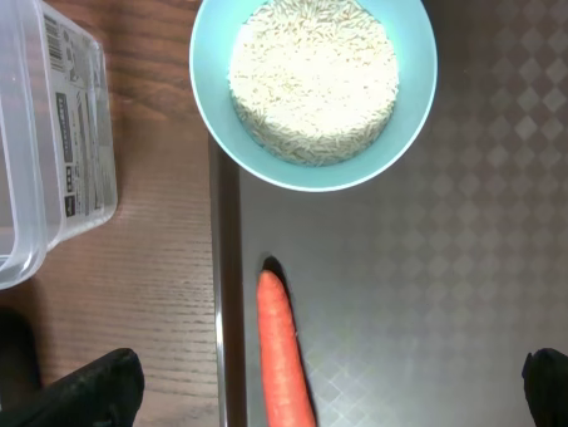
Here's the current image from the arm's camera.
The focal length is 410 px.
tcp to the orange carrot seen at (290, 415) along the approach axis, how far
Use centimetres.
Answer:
10.3 cm
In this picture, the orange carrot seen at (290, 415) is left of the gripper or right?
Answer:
left
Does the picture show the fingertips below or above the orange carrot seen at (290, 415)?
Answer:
above
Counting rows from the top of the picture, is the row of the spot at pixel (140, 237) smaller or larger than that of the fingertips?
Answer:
smaller
